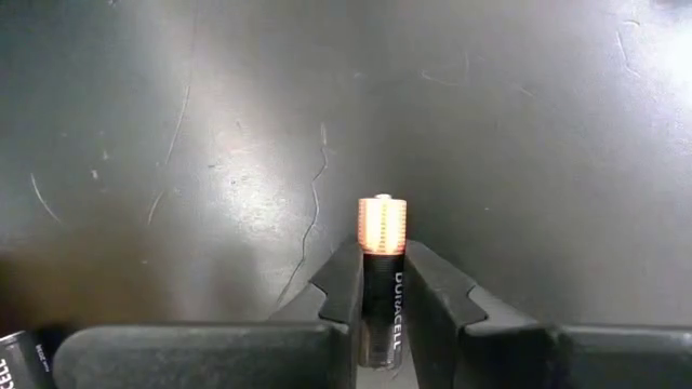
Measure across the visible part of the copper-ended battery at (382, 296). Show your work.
True size ~ 4.8 cm
Opposite edges: (382, 195), (382, 367)
Apparent size = 367 - 195 = 172 px
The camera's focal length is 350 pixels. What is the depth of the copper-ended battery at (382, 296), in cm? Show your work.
Depth = focal length * true size / apparent size = 350 * 4.8 / 172 = 9.8 cm
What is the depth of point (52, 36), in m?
0.109
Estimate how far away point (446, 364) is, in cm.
6.6
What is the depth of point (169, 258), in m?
0.103
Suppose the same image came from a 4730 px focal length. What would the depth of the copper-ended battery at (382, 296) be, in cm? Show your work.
Depth = focal length * true size / apparent size = 4730 * 4.8 / 172 = 132.0 cm
